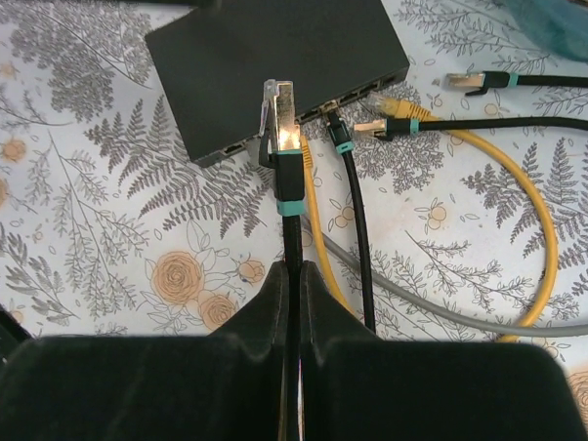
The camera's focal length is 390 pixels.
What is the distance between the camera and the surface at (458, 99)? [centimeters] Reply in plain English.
The depth is 26.1 cm.

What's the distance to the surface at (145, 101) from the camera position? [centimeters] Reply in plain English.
29.6 cm from the camera.

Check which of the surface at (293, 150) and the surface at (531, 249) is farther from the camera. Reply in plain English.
Probably the surface at (531, 249).

